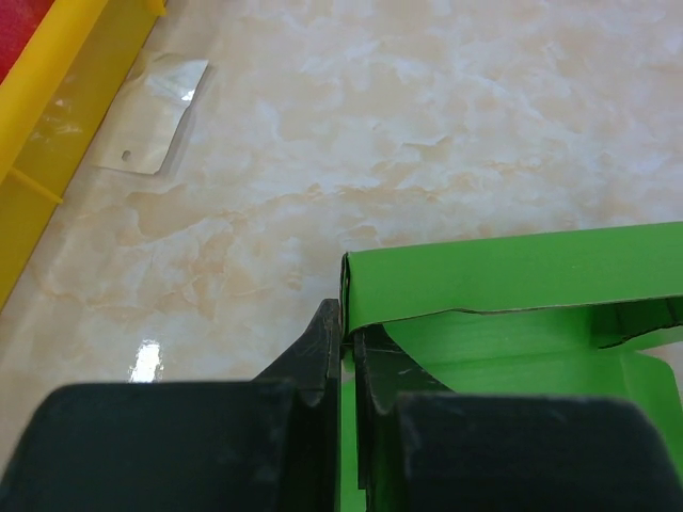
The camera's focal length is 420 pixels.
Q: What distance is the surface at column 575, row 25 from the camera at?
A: 0.263 m
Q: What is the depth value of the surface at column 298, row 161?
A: 0.227 m
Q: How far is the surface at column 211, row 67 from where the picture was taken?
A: 0.243 m
